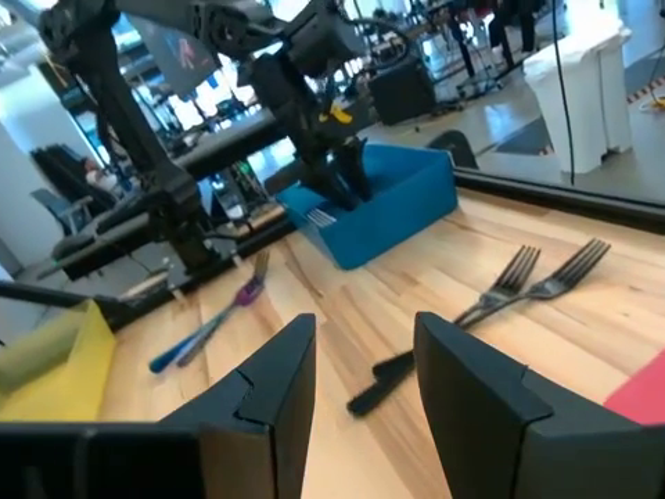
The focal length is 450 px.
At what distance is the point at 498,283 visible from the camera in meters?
0.39

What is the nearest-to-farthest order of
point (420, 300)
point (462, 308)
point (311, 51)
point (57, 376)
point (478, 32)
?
point (462, 308), point (420, 300), point (311, 51), point (57, 376), point (478, 32)

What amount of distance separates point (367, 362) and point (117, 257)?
933 mm

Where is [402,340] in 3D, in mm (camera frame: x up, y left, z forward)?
(-77, -59, 380)

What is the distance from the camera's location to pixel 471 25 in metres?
4.65

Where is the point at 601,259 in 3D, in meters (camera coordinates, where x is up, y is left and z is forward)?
(-0.008, -0.217, 0.360)

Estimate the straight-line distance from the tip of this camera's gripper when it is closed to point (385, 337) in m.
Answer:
0.29

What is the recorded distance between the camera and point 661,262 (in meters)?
0.33

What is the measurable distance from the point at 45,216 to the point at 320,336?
18.360ft

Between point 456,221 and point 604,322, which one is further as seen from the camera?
point 456,221

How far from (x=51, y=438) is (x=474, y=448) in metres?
0.06

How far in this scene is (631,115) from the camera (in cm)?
265.3

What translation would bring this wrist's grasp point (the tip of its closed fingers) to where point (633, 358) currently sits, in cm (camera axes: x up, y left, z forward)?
(-4.6, -17.2, 16.0)

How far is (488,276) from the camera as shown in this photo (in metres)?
0.41

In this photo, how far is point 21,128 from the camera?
15.767ft

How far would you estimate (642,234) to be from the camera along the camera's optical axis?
0.36m

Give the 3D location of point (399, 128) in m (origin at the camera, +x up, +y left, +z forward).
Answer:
(1.277, -0.710, 4.747)

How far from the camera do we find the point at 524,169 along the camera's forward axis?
8.565 ft

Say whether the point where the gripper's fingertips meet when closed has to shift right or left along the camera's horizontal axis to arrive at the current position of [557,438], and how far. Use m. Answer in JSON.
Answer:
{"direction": "right", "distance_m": 0.018}

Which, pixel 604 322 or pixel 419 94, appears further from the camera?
pixel 419 94

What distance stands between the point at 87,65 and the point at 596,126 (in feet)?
7.72

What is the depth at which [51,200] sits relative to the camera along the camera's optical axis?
477.6 cm

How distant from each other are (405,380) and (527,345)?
9.0 centimetres

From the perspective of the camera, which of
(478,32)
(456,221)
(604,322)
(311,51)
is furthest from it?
(478,32)

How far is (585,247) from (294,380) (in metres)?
0.37

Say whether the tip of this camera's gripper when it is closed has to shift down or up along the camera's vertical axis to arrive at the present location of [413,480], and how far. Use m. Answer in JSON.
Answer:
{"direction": "down", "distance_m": 0.116}

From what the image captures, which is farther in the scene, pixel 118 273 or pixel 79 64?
pixel 118 273
